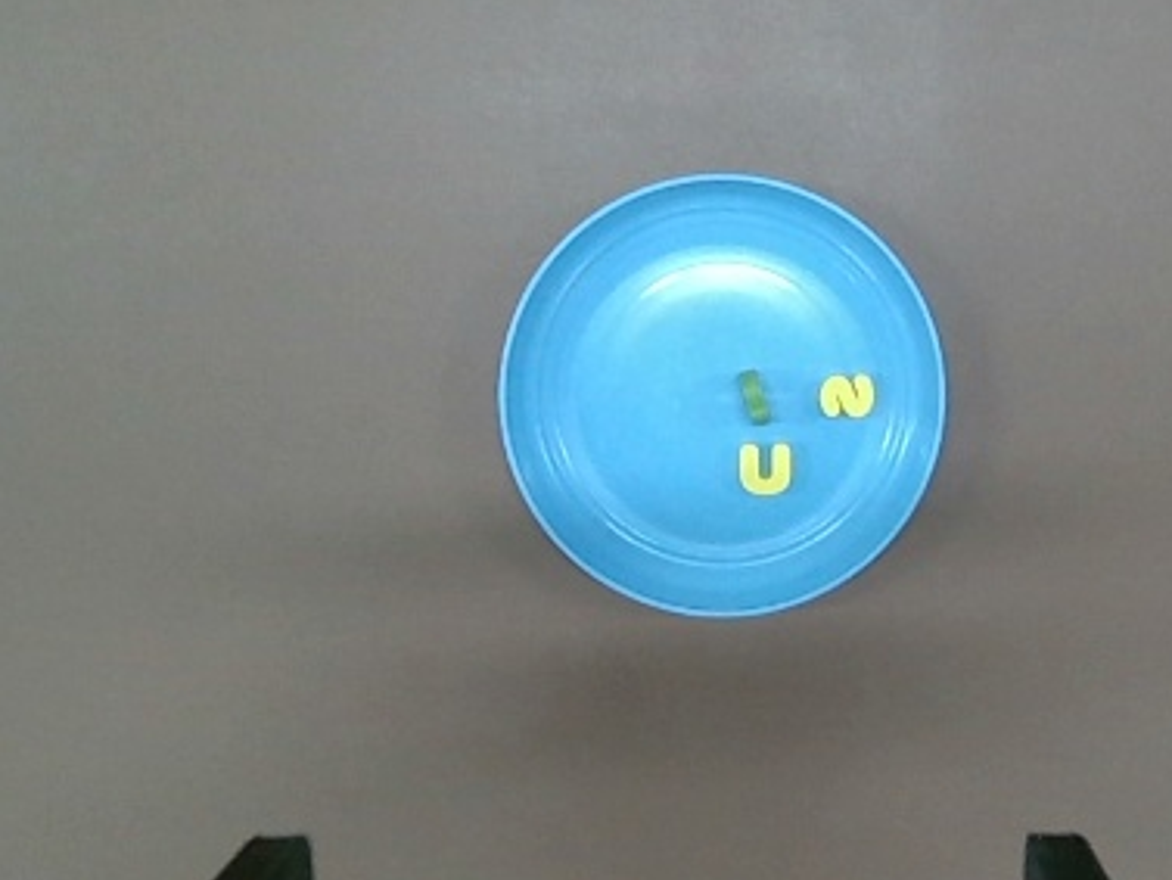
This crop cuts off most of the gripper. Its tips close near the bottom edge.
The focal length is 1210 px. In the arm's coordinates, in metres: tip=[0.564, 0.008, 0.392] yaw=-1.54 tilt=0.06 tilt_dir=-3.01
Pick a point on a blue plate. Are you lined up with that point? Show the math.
Blue plate: at (722, 377)
Where the gripper would land: (722, 417)
Error right in the image ≈ 0.001 m
Error up in the image ≈ 0.018 m
Image right, in the arm's axes = (cos(yaw), sin(yaw)) = (cos(-1.54), sin(-1.54)) = (0.031, -1.000)
Image up, in the arm's axes = (-sin(yaw), cos(yaw)) = (1.000, 0.031)
Move = error right * image right + error up * image up = 0.001 * (0.031, -1.000) + 0.018 * (1.000, 0.031) = (0.018, 0.000) m
Target = tip + move = (0.564, 0.008) + (0.018, 0.000) = (0.582, 0.008) m
Length of the move = sqrt(0.018^2 + 0.000^2) = 0.018 m
Lined up (within 0.02 m)? 0.018 < 0.02, so yes
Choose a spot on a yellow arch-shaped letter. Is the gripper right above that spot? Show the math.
Yellow arch-shaped letter: at (778, 477)
Where the gripper would land: (722, 417)
Error right in the image ≈ 0.025 m
Error up in the image ≈ -0.028 m
Image right, in the arm's axes = (cos(yaw), sin(yaw)) = (cos(-1.54), sin(-1.54)) = (0.031, -1.000)
Image up, in the arm's axes = (-sin(yaw), cos(yaw)) = (1.000, 0.031)
Move = error right * image right + error up * image up = 0.025 * (0.031, -1.000) + (-0.028) * (1.000, 0.031) = (-0.027, -0.026) m
Target = tip + move = (0.564, 0.008) + (-0.027, -0.026) = (0.537, -0.018) m
Length of the move = sqrt((-0.027)^2 + (-0.026)^2) = 0.037 m
Lined up (within 0.02 m)? 0.037 >= 0.02, so no
